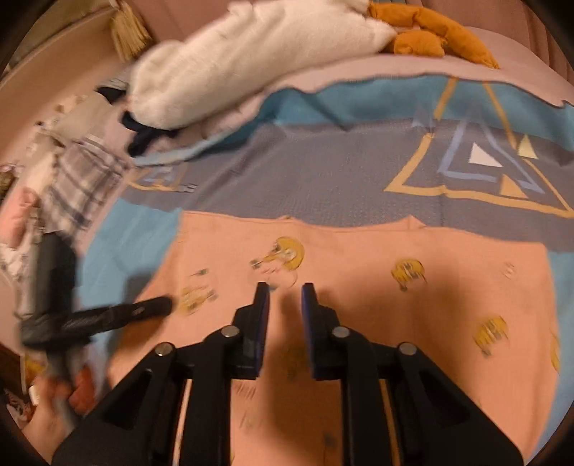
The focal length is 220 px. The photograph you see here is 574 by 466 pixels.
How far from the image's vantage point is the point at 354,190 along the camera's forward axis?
0.188m

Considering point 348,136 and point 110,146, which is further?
point 110,146

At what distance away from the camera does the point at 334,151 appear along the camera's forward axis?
227 mm

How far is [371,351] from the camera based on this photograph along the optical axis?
64mm

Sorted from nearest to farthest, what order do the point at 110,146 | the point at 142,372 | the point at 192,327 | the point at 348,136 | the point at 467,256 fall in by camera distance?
1. the point at 142,372
2. the point at 467,256
3. the point at 192,327
4. the point at 348,136
5. the point at 110,146

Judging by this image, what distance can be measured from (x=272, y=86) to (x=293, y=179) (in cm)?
16.8

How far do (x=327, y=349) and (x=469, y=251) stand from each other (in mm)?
116

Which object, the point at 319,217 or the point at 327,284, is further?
the point at 319,217

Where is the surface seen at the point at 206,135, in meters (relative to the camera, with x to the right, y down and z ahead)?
(-0.157, -0.189, 0.370)

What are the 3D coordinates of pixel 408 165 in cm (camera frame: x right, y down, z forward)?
(11.2, -6.5, 17.8)

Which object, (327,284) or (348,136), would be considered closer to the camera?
(327,284)

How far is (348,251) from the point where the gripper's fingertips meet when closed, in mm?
49

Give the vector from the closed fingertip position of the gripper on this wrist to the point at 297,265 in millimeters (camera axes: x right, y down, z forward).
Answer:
(5, -15, 17)

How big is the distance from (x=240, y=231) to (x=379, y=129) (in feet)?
0.602

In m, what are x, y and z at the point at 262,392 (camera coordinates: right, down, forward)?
(-0.016, 0.094, 0.105)

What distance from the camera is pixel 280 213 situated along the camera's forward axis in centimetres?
20.5

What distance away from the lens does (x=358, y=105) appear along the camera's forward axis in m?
0.196

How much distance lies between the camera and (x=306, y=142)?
25.3cm

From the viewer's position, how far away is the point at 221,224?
197mm

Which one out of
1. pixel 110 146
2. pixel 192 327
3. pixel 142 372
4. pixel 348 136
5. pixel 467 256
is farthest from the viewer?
pixel 110 146

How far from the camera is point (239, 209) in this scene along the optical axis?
23.0 centimetres

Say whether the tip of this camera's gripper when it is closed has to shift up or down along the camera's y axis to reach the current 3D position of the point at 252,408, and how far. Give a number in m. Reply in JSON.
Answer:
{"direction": "down", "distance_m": 0.070}

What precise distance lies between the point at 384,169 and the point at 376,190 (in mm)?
30

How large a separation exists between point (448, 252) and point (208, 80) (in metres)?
0.341

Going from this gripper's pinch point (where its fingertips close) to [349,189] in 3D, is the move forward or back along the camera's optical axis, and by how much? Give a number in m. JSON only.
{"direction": "forward", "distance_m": 0.061}

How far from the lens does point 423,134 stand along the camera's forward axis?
18.4 centimetres

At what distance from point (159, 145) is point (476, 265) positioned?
2.020 ft
